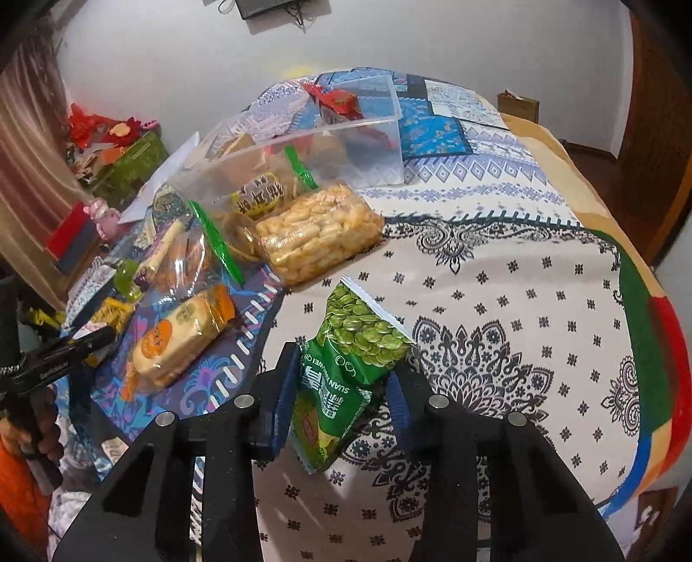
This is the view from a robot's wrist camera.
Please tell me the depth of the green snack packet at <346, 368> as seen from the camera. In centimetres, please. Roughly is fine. 10 cm.
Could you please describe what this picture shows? A black two-fingered gripper is at a green snack packet on a patterned cloth, with other packaged snacks and a clear plastic bin nearby, and another gripper held by a hand at the left edge.
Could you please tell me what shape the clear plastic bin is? The clear plastic bin is rectangular.
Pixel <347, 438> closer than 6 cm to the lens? No.
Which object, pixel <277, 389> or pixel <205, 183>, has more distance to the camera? Pixel <205, 183>.
